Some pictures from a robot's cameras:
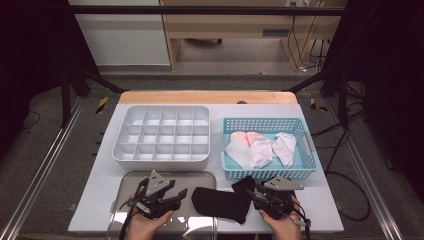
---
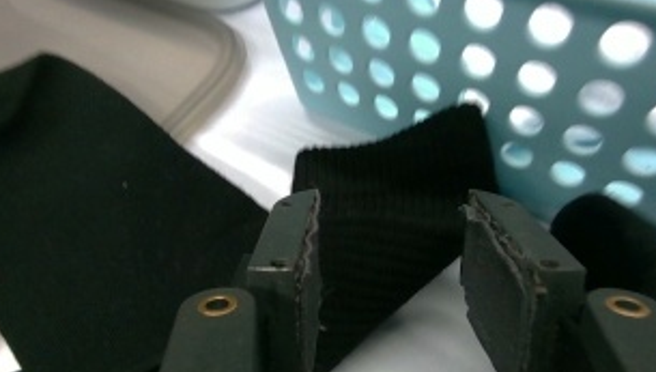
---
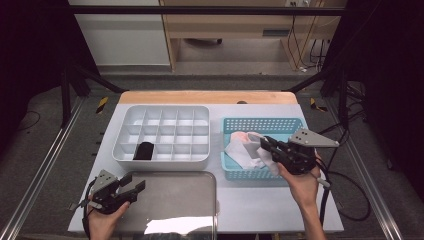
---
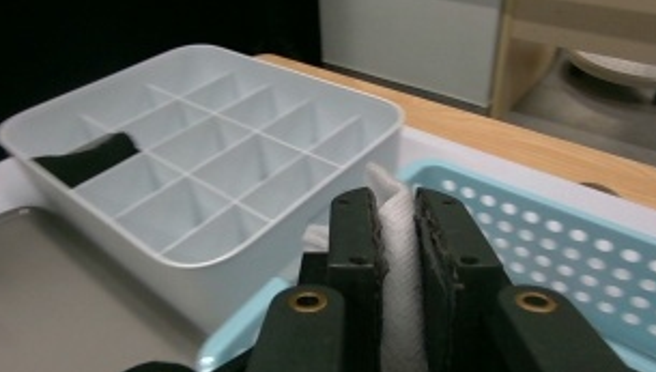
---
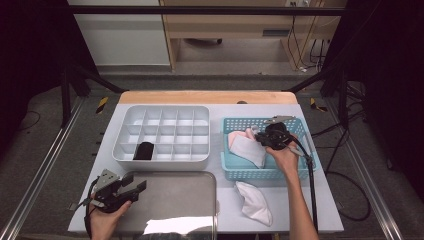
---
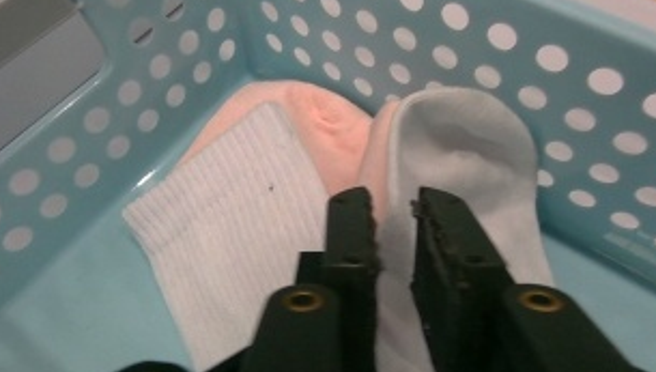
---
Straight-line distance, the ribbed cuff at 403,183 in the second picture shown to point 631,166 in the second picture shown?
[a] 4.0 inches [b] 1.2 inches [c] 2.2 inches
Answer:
c
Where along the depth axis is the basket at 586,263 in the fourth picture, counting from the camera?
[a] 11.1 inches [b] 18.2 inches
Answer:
a
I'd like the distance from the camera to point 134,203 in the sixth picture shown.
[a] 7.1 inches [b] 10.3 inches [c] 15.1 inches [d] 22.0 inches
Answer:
a
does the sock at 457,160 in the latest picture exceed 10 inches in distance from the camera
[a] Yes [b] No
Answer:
b
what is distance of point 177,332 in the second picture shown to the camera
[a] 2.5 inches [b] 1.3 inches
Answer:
a
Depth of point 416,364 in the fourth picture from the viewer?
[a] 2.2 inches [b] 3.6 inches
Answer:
b
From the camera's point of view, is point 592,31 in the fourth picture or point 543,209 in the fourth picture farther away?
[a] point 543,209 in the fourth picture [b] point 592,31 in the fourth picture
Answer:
b
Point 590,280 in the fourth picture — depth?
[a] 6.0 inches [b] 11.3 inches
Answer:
b
